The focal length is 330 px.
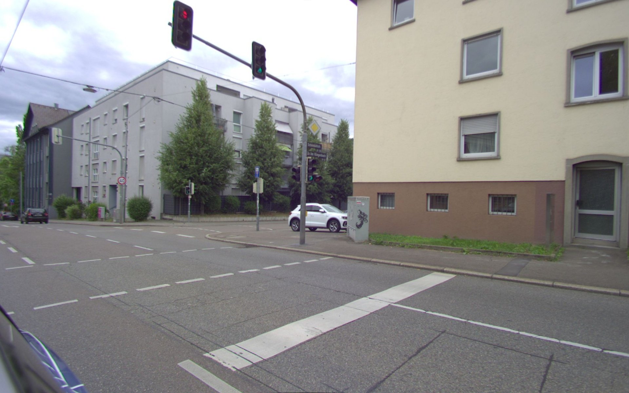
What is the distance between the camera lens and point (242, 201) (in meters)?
32.3

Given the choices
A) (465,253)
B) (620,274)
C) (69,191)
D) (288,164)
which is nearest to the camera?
(620,274)

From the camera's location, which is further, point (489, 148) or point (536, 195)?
point (489, 148)

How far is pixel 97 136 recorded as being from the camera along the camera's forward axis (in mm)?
40749

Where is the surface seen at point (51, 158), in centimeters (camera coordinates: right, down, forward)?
(-3636, -509, 4599)

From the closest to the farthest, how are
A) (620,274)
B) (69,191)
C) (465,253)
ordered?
1. (620,274)
2. (465,253)
3. (69,191)

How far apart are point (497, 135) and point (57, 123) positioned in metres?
62.6

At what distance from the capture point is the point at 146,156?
30.2 m

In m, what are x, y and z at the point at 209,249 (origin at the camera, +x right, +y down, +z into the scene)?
(-3.53, 1.84, 11.54)

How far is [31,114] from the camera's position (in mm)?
54342

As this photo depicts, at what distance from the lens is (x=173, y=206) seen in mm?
27168

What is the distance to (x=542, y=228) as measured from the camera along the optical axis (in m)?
10.7

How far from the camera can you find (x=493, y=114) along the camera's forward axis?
11.6 meters

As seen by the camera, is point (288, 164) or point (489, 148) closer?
point (489, 148)

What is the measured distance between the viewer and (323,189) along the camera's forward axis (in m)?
35.6

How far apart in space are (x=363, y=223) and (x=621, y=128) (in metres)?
8.02

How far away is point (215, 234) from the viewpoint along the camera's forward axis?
16.8 meters

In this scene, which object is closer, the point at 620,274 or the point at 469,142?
the point at 620,274

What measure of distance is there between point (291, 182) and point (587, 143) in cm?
2802

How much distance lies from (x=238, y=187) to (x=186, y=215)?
5370mm

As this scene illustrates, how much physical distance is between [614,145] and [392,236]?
7162 mm

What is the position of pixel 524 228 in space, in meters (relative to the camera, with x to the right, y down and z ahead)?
(7.22, 1.10, 10.99)

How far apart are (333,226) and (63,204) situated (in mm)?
40645
